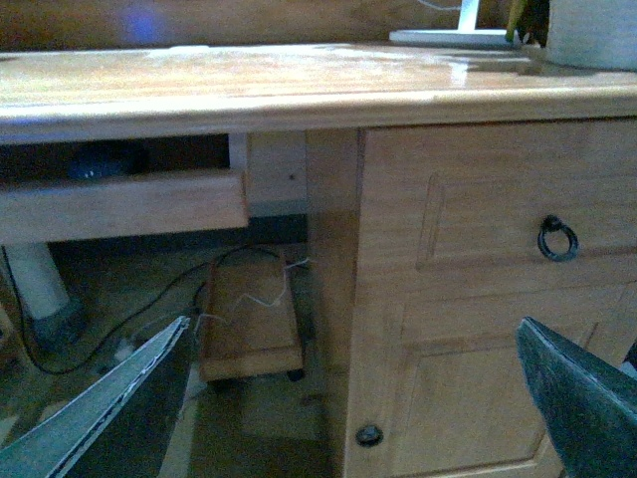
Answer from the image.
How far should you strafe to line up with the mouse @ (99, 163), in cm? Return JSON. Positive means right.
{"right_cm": -18.5}
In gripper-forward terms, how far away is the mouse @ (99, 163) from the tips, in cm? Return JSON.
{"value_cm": 22.9}
